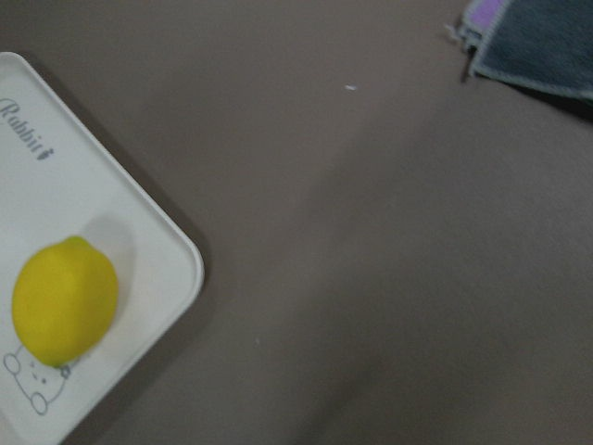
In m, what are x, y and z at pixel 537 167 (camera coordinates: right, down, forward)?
(0.158, -0.035, 0.281)

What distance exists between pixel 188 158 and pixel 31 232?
0.151 metres

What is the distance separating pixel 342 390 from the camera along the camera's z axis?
289 millimetres

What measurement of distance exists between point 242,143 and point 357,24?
125mm

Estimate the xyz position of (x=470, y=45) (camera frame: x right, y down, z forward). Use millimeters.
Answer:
(121, -123, 301)

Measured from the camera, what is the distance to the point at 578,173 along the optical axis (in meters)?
0.275

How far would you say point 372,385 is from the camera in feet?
0.936

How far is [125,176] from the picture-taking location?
1.124 feet

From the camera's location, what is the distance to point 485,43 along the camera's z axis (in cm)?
29.4

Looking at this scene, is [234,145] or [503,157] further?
[234,145]

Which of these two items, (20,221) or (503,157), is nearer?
(503,157)

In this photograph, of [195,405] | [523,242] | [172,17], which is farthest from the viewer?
[172,17]

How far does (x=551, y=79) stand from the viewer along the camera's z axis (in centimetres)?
27.7

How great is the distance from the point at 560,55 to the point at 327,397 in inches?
10.71

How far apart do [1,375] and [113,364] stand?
0.105 m

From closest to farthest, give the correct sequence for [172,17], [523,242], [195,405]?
[523,242] → [195,405] → [172,17]

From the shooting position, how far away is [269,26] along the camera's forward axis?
34.0 cm

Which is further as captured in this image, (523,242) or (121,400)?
(121,400)

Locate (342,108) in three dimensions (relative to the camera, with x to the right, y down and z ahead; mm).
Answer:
(33, -84, 316)

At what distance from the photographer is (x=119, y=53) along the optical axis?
0.369m

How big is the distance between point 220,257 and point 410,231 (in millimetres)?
139

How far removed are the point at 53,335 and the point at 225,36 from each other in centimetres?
25.6

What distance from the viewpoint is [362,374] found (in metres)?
0.288
